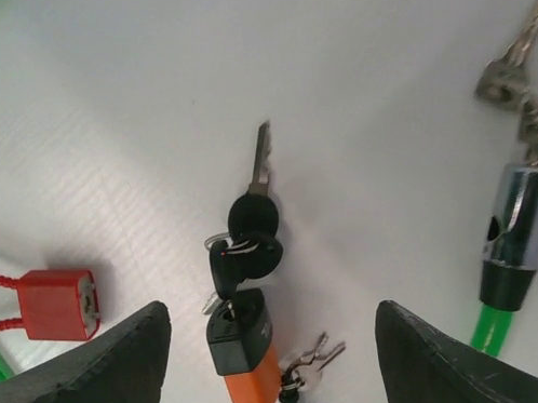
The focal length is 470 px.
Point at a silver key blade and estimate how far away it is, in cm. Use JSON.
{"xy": [257, 187], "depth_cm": 20.6}
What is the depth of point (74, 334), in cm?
22.1
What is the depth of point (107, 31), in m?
0.198
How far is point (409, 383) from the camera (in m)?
0.108
